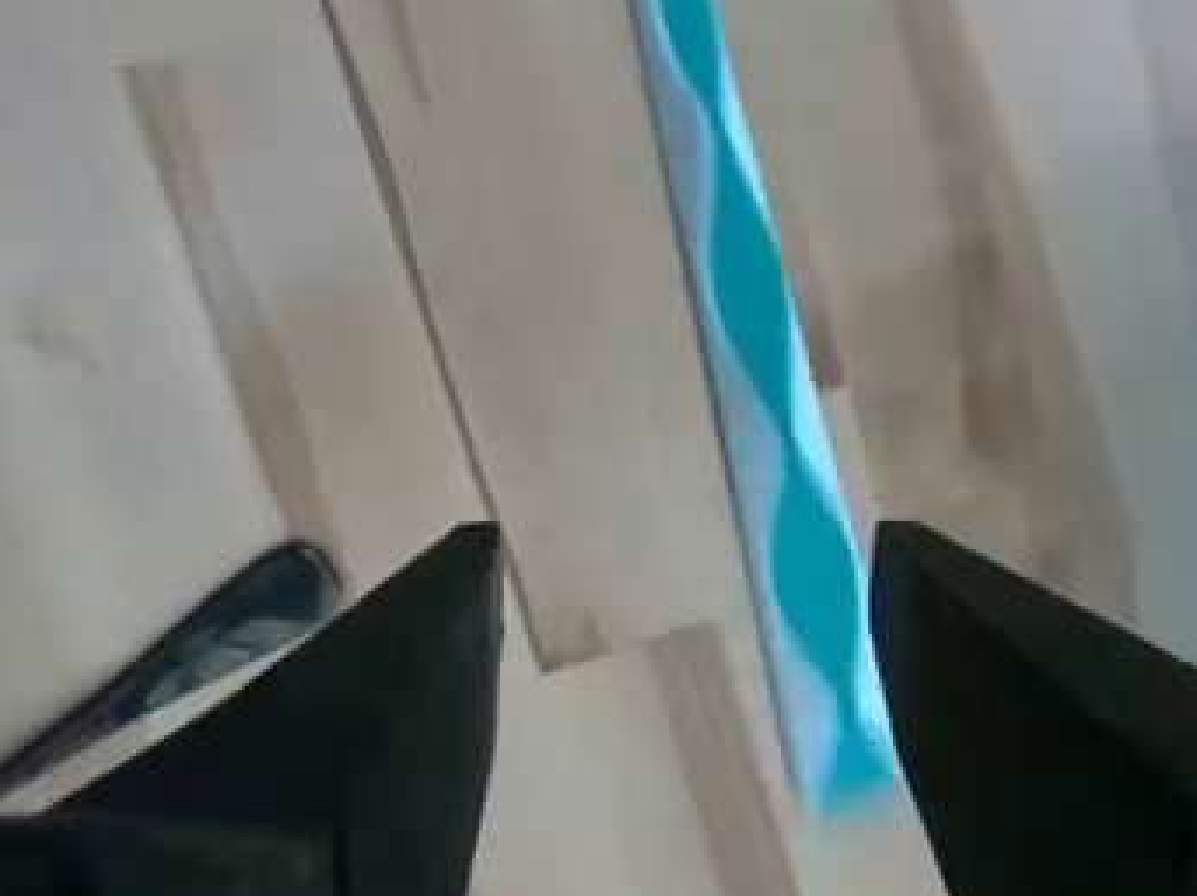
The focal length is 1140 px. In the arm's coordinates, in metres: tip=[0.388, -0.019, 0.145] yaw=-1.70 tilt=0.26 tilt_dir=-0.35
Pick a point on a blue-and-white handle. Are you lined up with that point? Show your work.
Blue-and-white handle: at (803, 554)
Spot straight below the gripper: (614, 399)
Offset right in the picture ≈ 0.012 m
Offset up in the picture ≈ -0.002 m
Picture right, in the arm's axes = (cos(yaw), sin(yaw)) = (cos(-1.70), sin(-1.70)) = (-0.129, -0.992)
Picture up, in the arm's axes = (-sin(yaw), cos(yaw)) = (0.992, -0.129)
Move = offset right × picture right + offset up × picture up = 0.012 × (-0.129, -0.992) + (-0.002) × (0.992, -0.129) = (-0.004, -0.012) m
New position = tip + move = (0.388, -0.019) + (-0.004, -0.012) = (0.384, -0.031) m
Distance to move = √((-0.004)² + (-0.012)²) = 0.013 m
Lined up (within 0.02 m)? 0.013 < 0.02, so yes
